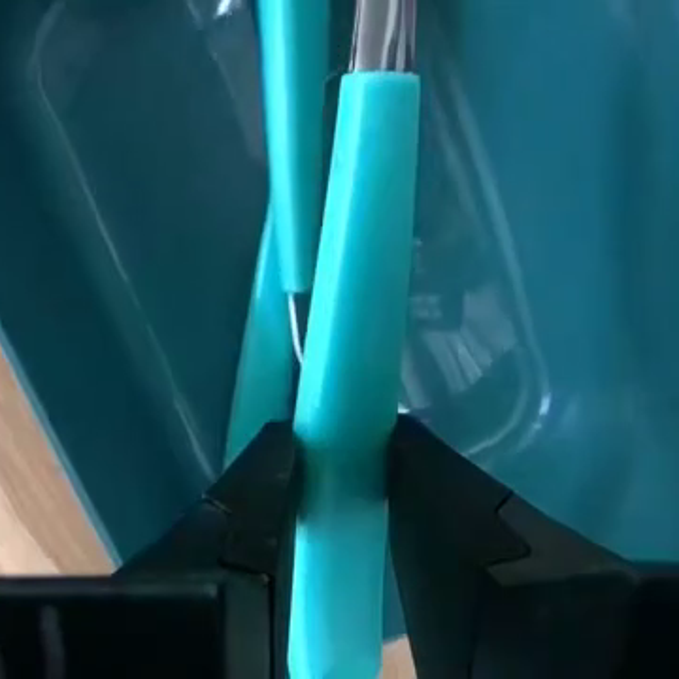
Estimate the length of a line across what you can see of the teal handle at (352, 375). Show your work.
True size ≈ 1.5 cm
Edges: (301, 372), (399, 379)
Size in pixels = √((399 − 301)² + (379 − 372)²) = 98 px
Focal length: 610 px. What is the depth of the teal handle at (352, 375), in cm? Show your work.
Distance = focal length × true size ÷ size in pixels = 610 × 1.5 ÷ 98 = 9.3 cm
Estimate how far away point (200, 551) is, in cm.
6.2
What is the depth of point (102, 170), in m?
0.177
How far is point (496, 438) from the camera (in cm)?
18.5
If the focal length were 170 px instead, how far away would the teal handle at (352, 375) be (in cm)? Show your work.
Distance = focal length × true size ÷ size in pixels = 170 × 1.5 ÷ 98 = 2.6 cm
